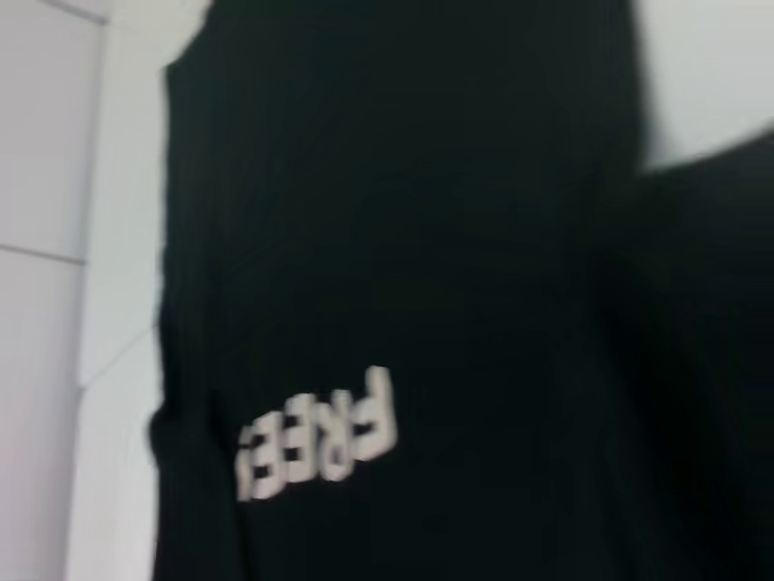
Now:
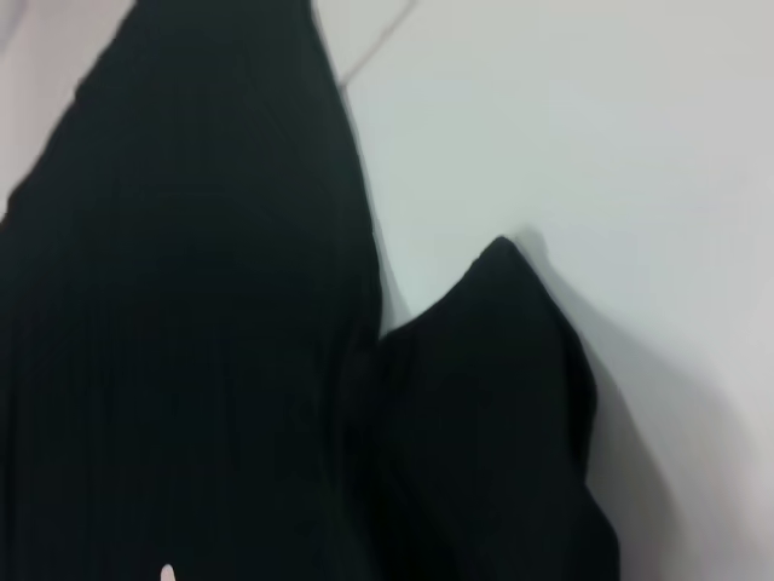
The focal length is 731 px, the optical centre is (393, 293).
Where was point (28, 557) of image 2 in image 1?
[237, 352]
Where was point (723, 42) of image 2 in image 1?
out of view
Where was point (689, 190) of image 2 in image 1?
out of view
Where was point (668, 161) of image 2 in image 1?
out of view
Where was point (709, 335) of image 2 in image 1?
out of view
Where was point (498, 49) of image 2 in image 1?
out of view
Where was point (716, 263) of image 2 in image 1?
out of view
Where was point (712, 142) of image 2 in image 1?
out of view
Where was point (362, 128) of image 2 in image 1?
out of view
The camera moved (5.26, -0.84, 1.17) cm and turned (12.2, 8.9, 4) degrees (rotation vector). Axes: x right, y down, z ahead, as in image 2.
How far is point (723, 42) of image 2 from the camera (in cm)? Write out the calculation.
In image 1: out of view, so can't triangulate
Depth by eye ≈ 23.1 cm
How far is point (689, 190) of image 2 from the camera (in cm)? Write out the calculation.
In image 1: out of view, so can't triangulate
Depth by eye ≈ 22.9 cm
